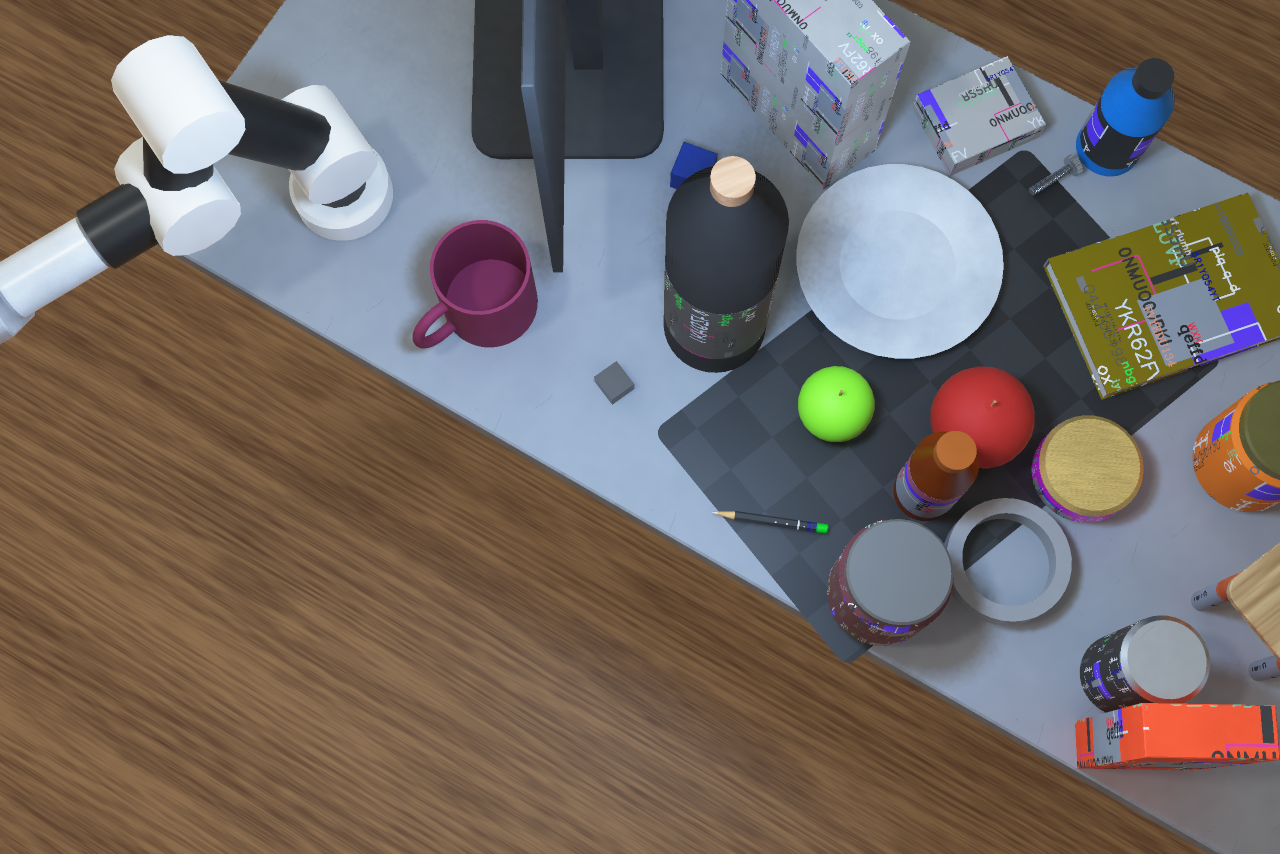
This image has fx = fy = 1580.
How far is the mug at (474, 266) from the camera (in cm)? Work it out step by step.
Actual size ≈ 10.6 cm
Endpoints: (474, 220), (475, 345)
Size in the image = √((475 − 474)² + (345 − 220)²) = 125 px
Depth = focal length × actual size ÷ size in the image = 1580 × 10.6 ÷ 125 = 134.0 cm
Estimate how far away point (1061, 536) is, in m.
1.280
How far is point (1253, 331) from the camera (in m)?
1.329
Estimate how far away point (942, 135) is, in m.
1.366
